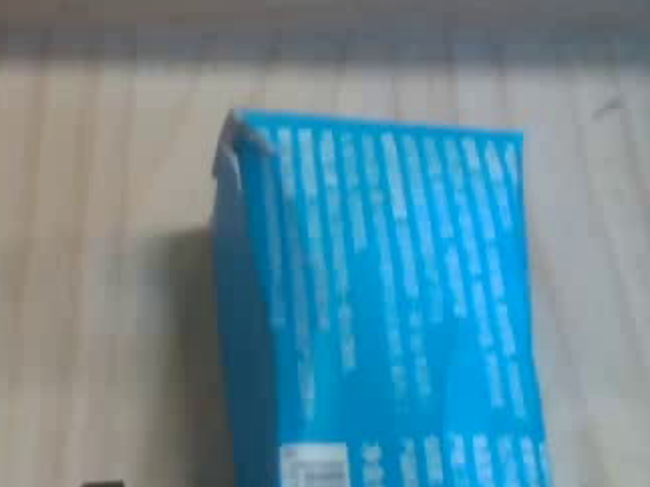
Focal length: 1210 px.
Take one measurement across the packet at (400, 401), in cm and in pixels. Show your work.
Physical size ~ 5.8 cm
Edge pixels: (229, 415), (538, 391)
Size in pixels = sqrt((538 - 229)**2 + (415 - 391)**2) = 310 px
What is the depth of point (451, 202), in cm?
22.0
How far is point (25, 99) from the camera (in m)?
0.29
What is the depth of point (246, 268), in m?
0.22
